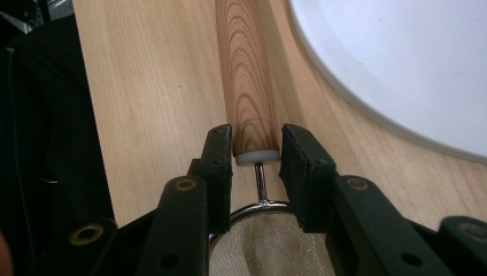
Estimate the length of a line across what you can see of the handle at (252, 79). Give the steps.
Real size ≈ 2.3 cm
Endpoints: (223, 83), (269, 77)
Apparent size = sqrt((269 - 223)^2 + (83 - 77)^2) = 46 px
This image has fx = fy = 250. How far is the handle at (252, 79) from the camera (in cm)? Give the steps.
Distance from the camera = focal length * real size / apparent size = 250 * 2.3 / 46 = 12.5 cm
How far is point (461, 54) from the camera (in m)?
0.101
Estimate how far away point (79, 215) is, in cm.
22.0
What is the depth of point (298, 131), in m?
0.092
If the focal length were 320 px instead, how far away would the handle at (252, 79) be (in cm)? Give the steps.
Distance from the camera = focal length * real size / apparent size = 320 * 2.3 / 46 = 16.0 cm
